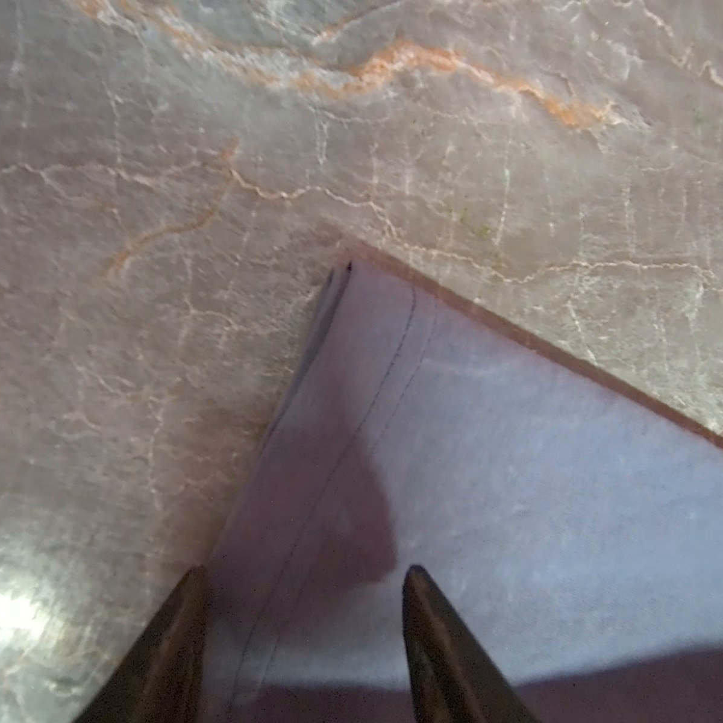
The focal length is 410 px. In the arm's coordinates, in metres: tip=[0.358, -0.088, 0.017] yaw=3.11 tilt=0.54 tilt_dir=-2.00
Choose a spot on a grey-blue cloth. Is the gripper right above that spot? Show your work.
Grey-blue cloth: at (656, 585)
Going straight down, the gripper lands at: (293, 575)
Gap right in the picture ≈ 0.110 m
Gap up in the picture ≈ -0.013 m
Picture right, in the arm's axes = (cos(yaw), sin(yaw)) = (cos(3.11), sin(3.11)) = (-1.000, 0.032)
Picture up, in the arm's axes = (-sin(yaw), cos(yaw)) = (-0.032, -1.000)
Move = gap right × picture right + gap up × picture up = 0.110 × (-1.000, 0.032) + (-0.013) × (-0.032, -1.000) = (-0.110, 0.017) m
Goal = tip + move = (0.358, -0.088) + (-0.110, 0.017) = (0.248, -0.071) m
Length of the move = √((-0.110)² + 0.017²) = 0.111 m
Lined up (within 0.02 m)? 0.111 ≥ 0.02, so no
